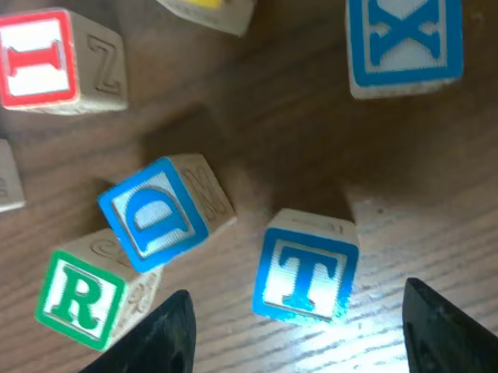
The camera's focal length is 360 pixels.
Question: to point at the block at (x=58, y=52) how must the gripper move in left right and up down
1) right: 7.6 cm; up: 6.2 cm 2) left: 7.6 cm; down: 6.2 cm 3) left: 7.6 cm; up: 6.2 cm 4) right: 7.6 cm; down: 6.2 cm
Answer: 3

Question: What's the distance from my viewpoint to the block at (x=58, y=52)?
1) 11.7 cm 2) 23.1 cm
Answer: 1

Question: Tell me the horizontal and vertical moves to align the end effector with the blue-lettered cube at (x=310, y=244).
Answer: Right: 0.7 cm; up: 0.8 cm

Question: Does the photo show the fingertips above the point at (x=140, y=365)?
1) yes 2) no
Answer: 1

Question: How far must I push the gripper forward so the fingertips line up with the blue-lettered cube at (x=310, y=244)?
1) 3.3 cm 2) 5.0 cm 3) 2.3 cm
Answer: 3

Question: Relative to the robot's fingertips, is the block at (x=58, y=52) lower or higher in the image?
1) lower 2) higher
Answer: 2

